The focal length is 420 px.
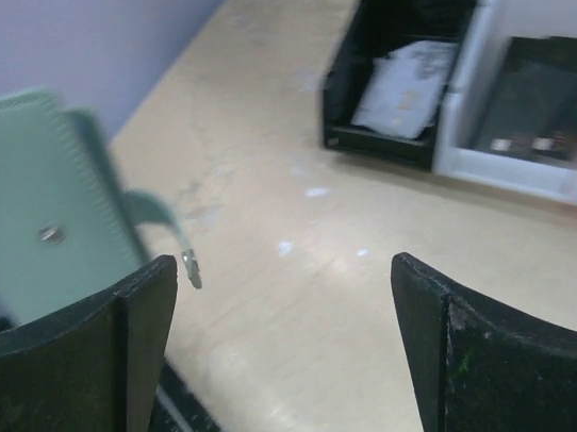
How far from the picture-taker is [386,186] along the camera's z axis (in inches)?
17.06

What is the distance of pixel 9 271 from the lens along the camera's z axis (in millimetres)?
174

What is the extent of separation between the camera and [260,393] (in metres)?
0.415

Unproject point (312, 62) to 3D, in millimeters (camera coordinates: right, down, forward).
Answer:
(30, -192, 522)

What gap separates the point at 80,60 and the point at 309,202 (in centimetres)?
37.5

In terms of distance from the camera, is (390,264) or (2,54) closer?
(390,264)

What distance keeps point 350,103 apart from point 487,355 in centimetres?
40.0

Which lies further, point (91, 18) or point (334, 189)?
point (91, 18)

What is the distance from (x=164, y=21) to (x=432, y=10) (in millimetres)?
381

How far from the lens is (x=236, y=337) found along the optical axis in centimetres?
44.4

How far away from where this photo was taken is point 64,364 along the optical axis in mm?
72

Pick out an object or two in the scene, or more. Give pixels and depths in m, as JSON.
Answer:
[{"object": "credit cards", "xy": [401, 88], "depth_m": 0.442}, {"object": "black bin", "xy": [348, 62], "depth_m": 0.426}]

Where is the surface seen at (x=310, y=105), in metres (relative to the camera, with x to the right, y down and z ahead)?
(0.026, -0.132, 0.502)

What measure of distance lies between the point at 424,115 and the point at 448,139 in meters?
0.067

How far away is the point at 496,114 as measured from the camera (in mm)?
394

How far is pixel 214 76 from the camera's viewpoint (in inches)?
22.79

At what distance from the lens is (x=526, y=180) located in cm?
34.9
